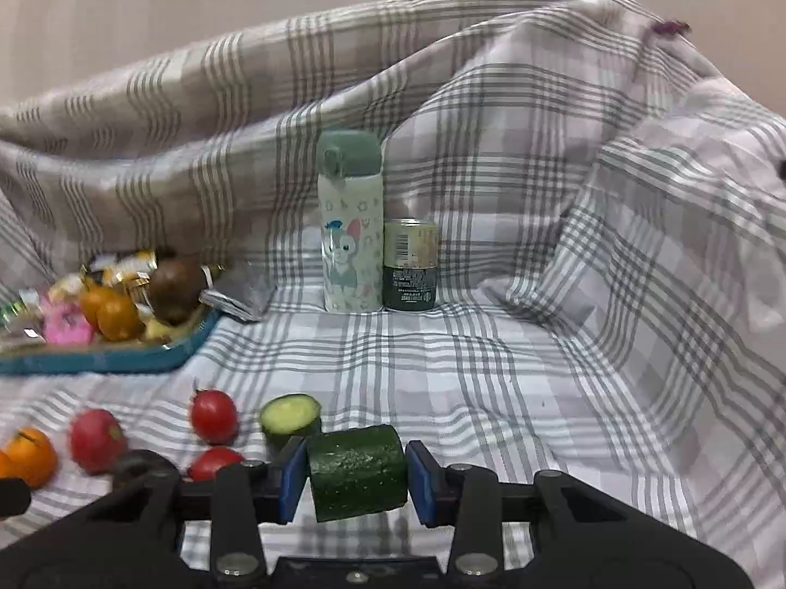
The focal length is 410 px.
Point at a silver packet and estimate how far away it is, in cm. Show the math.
Pixel: (240, 293)
Opposite edges: (218, 278), (269, 301)
Size in the image = √((269 − 218)² + (301 − 278)²) = 56 px
Real size ≈ 6.0 cm
Distance = focal length × real size / size in the image = 410 × 6.0 / 56 = 43.9 cm
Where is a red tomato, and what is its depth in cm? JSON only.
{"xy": [213, 412], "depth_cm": 24.5}
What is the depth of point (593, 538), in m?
0.057
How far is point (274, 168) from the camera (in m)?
0.415
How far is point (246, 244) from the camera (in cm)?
48.5
